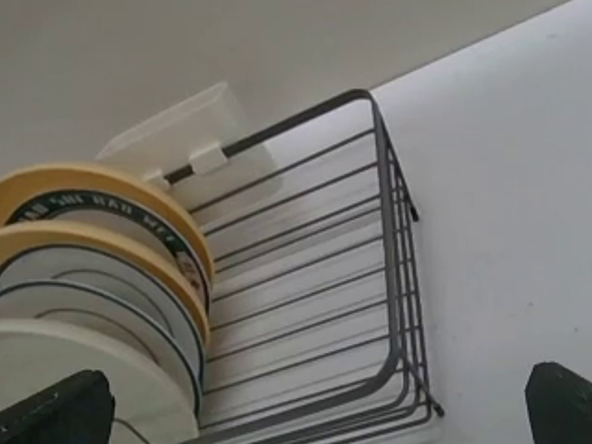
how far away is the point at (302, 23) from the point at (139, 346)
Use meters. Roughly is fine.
0.33
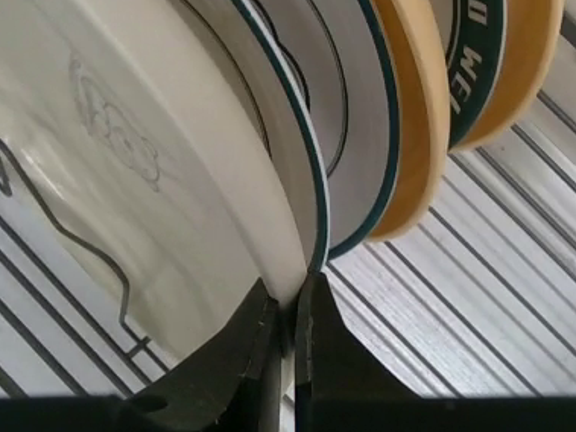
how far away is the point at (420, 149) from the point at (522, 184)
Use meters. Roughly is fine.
0.19
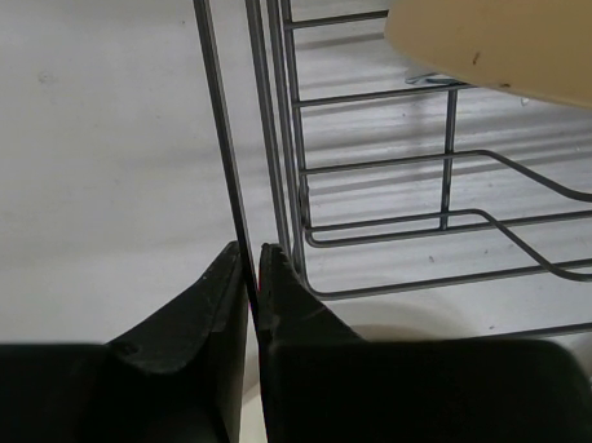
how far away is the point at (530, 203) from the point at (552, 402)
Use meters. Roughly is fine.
0.26
